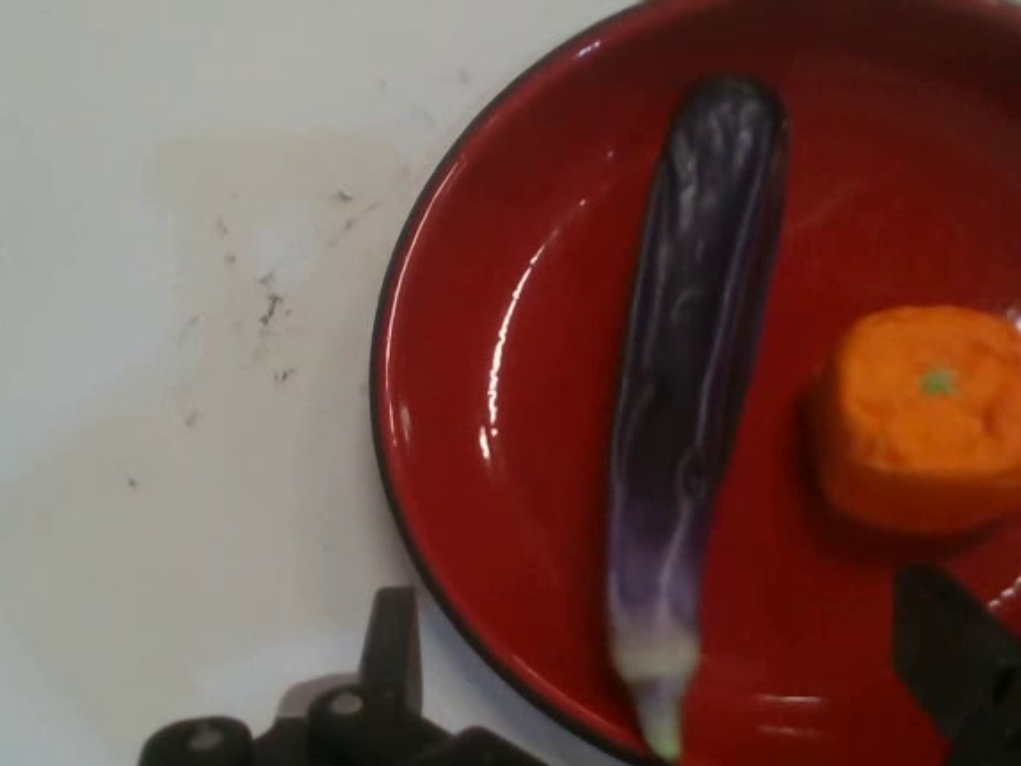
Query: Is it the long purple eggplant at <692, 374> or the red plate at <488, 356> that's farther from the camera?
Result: red plate
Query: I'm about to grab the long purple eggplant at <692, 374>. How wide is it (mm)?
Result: 35
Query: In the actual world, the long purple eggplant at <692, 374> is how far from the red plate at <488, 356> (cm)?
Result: 7.4
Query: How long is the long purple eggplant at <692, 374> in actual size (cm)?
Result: 18.2
